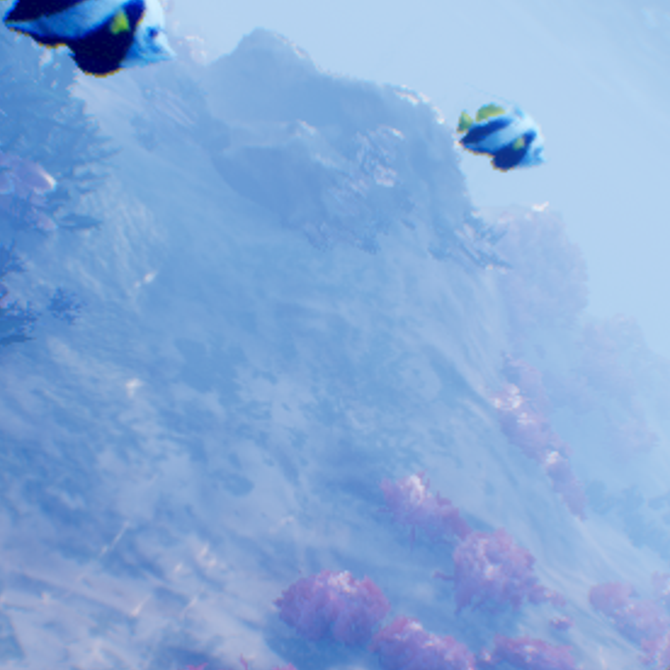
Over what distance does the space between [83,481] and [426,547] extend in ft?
18.6

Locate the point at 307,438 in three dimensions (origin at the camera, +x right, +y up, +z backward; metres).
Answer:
(-0.50, -1.80, -13.19)

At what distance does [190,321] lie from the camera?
44.2 feet

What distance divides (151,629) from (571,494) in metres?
11.4

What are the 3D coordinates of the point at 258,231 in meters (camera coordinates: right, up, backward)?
(-1.64, 2.12, -16.49)

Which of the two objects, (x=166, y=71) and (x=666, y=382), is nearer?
(x=166, y=71)

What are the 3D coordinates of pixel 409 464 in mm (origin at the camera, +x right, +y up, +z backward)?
(1321, -2392, -13972)

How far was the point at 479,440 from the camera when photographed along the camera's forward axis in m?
15.7

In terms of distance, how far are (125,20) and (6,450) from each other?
7.39 metres

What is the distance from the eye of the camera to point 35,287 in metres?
11.4

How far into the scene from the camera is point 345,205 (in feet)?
54.9

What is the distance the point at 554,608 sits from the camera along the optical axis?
1261cm

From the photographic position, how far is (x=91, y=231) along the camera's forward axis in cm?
1323

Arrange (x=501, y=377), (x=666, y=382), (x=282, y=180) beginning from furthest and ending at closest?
(x=666, y=382), (x=501, y=377), (x=282, y=180)

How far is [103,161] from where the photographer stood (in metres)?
15.5

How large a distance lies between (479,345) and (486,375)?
75 cm

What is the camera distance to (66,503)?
31.4ft

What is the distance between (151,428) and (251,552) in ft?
7.63

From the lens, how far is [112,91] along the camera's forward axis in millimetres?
20600

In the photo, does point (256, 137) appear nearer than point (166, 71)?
Yes

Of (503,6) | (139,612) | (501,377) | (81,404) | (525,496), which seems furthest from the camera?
(503,6)

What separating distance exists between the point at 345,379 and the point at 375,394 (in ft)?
2.08

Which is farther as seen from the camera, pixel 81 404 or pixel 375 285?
pixel 375 285
